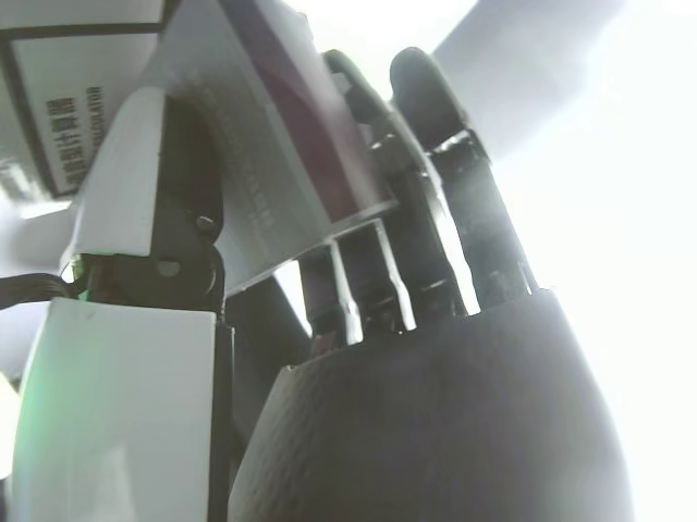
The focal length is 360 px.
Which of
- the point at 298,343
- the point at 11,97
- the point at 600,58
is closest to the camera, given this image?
the point at 11,97

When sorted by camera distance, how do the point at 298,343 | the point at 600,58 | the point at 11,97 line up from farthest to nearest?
the point at 298,343 > the point at 600,58 > the point at 11,97

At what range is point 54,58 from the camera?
0.312 feet

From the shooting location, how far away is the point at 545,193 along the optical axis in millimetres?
350

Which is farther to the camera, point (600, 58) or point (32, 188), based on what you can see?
point (600, 58)

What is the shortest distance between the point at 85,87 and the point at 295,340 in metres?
0.587

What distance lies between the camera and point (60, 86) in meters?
0.103

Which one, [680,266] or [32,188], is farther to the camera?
[680,266]

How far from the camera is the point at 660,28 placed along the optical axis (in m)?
0.249

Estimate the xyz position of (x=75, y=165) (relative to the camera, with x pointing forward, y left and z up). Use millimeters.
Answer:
(134, 112, 42)

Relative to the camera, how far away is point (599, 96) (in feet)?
0.961

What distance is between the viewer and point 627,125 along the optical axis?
0.292m

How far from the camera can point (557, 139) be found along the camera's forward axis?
12.83 inches

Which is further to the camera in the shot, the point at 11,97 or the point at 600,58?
the point at 600,58

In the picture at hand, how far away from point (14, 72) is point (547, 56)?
1.134 feet

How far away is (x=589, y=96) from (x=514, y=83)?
64 millimetres

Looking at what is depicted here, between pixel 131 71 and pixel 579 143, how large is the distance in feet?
1.101

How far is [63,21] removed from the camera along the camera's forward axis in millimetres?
88

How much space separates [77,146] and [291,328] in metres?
0.562

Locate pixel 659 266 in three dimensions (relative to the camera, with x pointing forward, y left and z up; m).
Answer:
(0.322, -0.260, 0.010)

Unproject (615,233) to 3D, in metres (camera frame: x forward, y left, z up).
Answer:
(0.331, -0.225, 0.041)

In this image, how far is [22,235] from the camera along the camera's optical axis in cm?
23.5

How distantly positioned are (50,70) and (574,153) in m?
0.358
